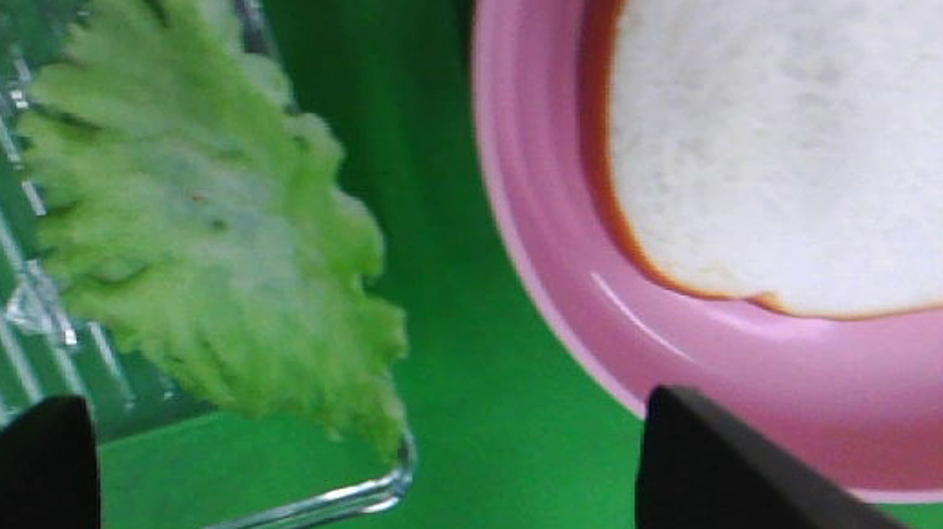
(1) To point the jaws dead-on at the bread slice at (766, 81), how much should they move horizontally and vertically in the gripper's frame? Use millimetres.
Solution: Go 85mm right and 33mm up.
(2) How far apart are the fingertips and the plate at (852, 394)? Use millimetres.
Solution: Something like 159mm.
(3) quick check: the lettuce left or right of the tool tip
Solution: Confirmed: left.
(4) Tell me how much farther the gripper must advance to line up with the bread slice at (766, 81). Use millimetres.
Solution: It's 83mm.
